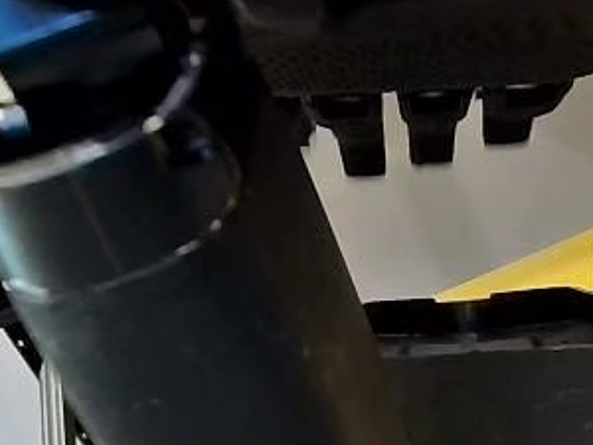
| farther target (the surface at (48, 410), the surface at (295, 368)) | The surface at (48, 410) |
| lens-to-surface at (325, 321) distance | 0.065m |
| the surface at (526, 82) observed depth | 0.079m |
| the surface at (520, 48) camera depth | 0.068m |
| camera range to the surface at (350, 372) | 0.067m |
